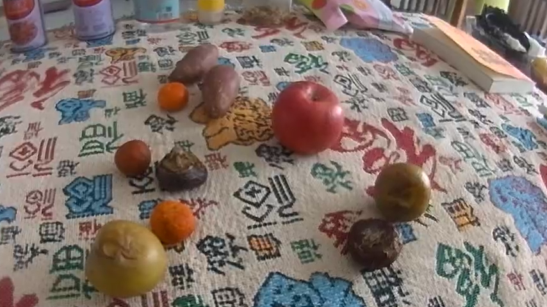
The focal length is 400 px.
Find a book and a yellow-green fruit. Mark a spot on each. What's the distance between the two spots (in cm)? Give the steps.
Book: pixel (470, 56), depth ~ 50.7 cm
Yellow-green fruit: pixel (128, 256), depth ~ 22.9 cm
Offset in the image plane ~ 52.0 cm
Depth offset = 50.7 - 22.9 = 27.8 cm
Straight-line distance = sqrt(offset in the image plane**2 + depth offset**2) = sqrt(52.0**2 + 27.8**2) = 59.0 cm
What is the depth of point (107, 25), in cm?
55.9
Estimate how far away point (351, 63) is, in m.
0.512
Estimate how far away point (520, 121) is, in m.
0.442
